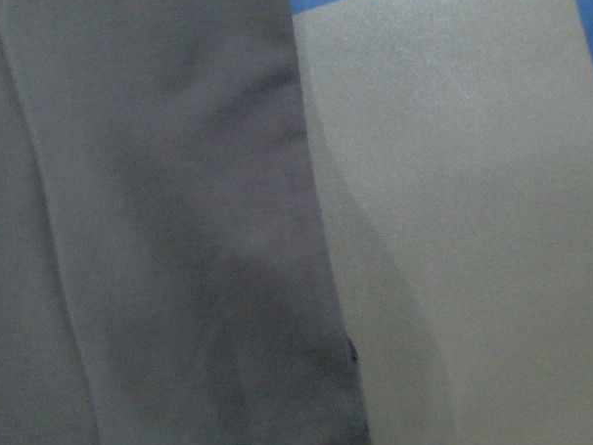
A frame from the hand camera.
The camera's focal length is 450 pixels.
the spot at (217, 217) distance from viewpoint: 18 centimetres
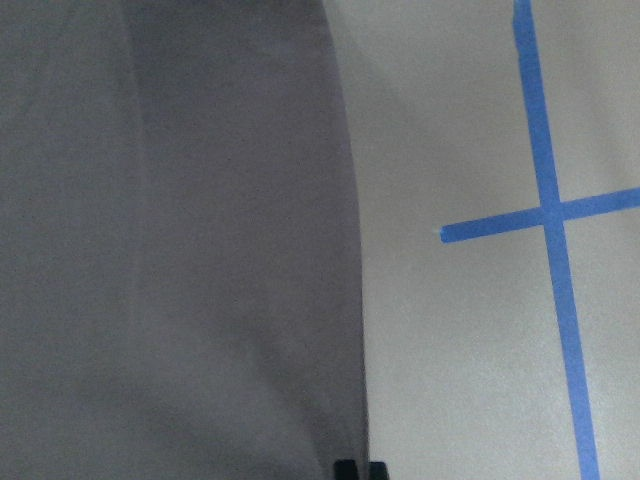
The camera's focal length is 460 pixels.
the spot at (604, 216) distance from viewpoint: 24 centimetres
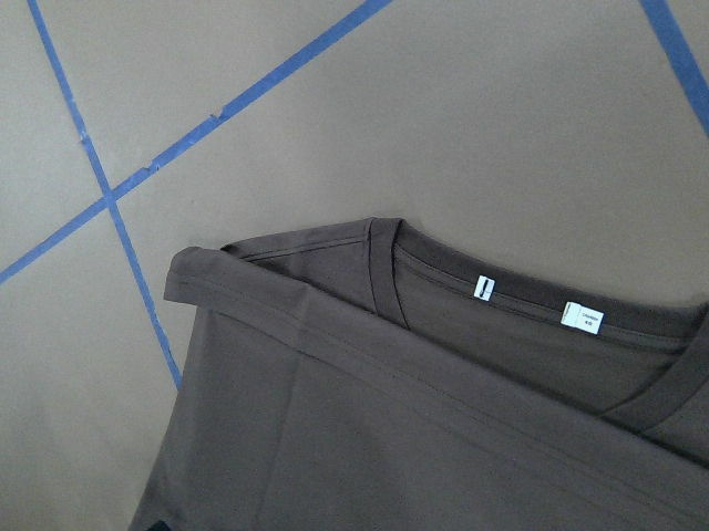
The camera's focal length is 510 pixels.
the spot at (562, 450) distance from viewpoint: 29 centimetres
